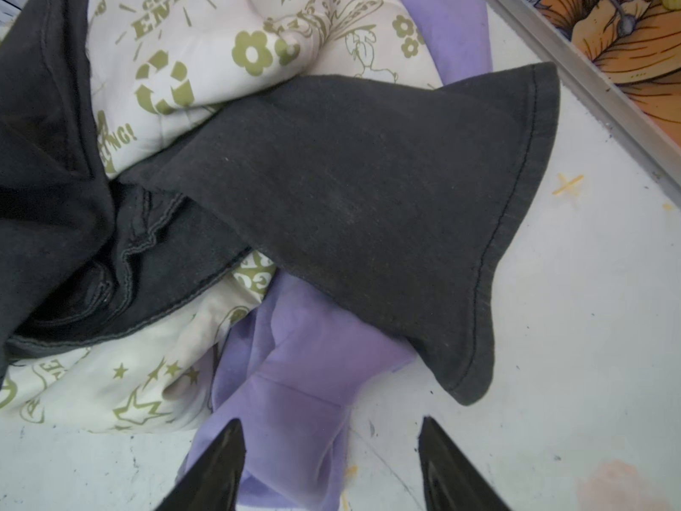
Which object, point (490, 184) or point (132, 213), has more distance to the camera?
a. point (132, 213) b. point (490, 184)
b
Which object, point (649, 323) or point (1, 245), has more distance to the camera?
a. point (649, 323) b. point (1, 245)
a
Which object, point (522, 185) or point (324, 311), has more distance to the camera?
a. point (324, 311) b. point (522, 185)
b
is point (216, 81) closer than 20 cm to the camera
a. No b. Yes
b
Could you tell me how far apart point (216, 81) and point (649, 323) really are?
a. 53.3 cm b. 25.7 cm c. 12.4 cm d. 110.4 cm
b
